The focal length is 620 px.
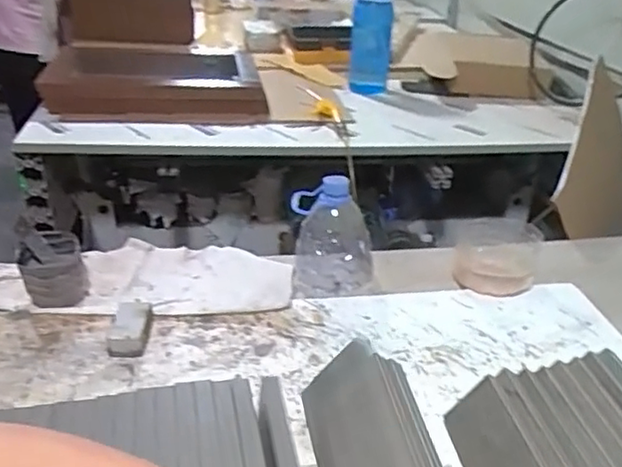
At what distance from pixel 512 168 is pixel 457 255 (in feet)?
3.588

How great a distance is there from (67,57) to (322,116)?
90.2 centimetres

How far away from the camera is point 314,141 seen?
4.509 ft

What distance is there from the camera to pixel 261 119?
1.479 metres

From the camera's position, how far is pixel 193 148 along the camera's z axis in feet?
4.396

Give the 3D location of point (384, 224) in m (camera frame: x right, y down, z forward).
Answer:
(0.207, -0.021, 1.729)

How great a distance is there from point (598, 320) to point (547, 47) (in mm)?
1140

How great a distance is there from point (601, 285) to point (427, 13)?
6.786 ft

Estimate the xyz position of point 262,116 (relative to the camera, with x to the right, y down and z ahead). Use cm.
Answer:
(-11.0, -26.5, 148.0)

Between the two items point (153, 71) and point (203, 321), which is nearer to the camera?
point (203, 321)

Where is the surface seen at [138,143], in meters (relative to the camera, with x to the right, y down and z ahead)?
(-0.357, -0.181, 1.328)

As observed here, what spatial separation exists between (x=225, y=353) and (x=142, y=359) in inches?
3.30

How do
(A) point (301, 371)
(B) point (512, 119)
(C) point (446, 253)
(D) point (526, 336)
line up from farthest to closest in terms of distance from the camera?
(B) point (512, 119) > (C) point (446, 253) > (D) point (526, 336) > (A) point (301, 371)

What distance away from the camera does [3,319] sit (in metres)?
0.689

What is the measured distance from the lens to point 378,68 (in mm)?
1782

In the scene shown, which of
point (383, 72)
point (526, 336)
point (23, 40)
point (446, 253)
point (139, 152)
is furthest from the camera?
point (23, 40)

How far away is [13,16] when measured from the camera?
2469mm

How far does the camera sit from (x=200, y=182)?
1.816 meters

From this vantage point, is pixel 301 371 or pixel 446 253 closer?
pixel 301 371

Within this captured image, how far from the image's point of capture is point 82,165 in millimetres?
1673

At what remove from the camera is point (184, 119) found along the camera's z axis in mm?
1500

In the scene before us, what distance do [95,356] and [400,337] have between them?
0.325 metres

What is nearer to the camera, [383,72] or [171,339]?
[171,339]
